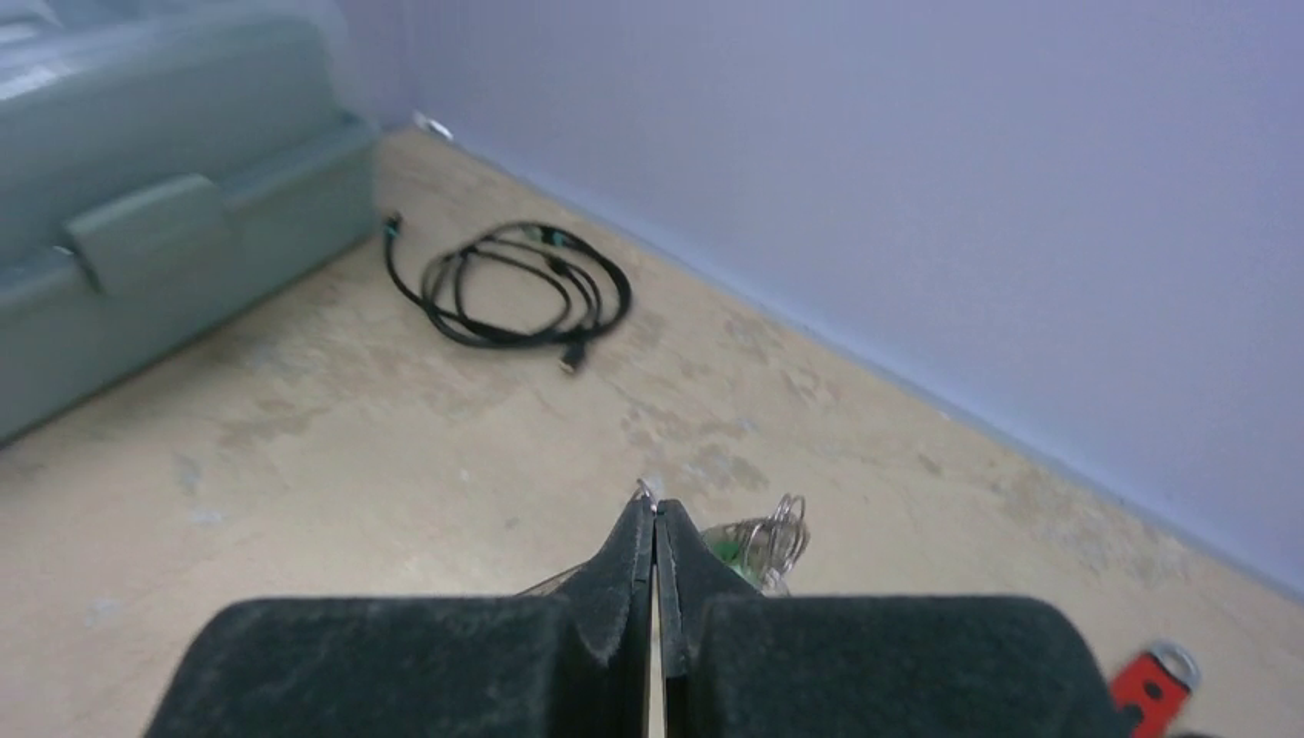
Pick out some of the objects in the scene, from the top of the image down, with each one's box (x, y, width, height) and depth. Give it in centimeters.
1. gray plastic toolbox: [0, 9, 377, 432]; 44.0 cm
2. black coiled cable: [383, 214, 249, 158]; 60.5 cm

